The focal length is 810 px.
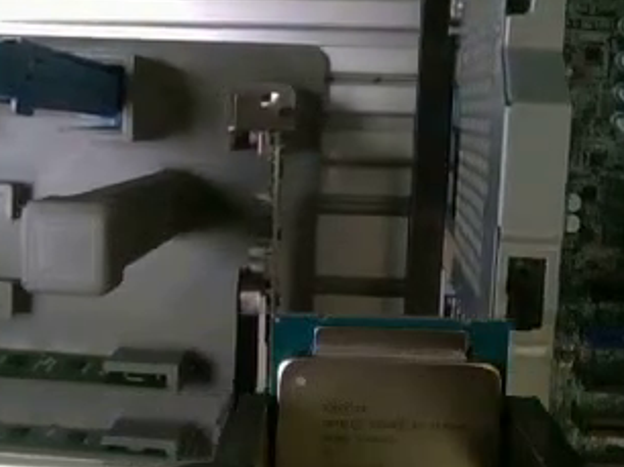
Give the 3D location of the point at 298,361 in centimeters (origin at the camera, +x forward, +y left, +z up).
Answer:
(14.0, 0.2, -2.2)

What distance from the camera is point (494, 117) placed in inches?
8.55

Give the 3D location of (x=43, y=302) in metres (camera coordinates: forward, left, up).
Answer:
(0.394, 0.131, -0.034)

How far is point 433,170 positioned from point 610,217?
0.08m

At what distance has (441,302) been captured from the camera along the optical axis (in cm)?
36.6

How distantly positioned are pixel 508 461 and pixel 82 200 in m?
0.16

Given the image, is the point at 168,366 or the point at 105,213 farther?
the point at 168,366

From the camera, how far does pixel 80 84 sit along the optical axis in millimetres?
295

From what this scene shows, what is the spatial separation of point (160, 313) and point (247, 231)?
5.9cm

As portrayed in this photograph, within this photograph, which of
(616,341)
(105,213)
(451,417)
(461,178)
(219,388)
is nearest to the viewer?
(451,417)

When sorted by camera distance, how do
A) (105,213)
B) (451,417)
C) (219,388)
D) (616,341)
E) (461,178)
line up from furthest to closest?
(219,388) > (616,341) > (461,178) > (105,213) > (451,417)

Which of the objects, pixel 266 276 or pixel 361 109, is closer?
pixel 266 276

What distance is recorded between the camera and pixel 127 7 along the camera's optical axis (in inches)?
14.87

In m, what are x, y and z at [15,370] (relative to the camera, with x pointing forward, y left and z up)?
(0.380, 0.139, -0.064)

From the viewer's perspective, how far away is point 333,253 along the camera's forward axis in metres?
0.39

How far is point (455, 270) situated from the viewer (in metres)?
0.31

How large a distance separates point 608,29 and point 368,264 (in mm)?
151

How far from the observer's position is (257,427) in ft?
0.43

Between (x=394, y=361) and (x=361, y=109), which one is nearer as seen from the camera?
(x=394, y=361)

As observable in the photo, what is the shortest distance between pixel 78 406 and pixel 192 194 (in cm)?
12.0

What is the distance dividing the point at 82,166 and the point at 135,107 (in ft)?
0.19

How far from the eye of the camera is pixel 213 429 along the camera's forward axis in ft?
1.29

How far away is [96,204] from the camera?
0.25 m
